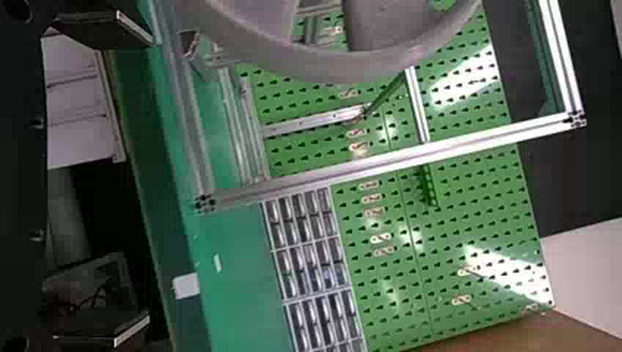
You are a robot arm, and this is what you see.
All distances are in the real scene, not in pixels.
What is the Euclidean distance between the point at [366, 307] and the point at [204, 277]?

Approx. 99.3 cm

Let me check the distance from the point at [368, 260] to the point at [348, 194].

Approx. 25.6 cm

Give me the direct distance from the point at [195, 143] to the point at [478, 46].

Approx. 128.5 cm

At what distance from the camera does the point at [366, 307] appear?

Approx. 116.5 cm

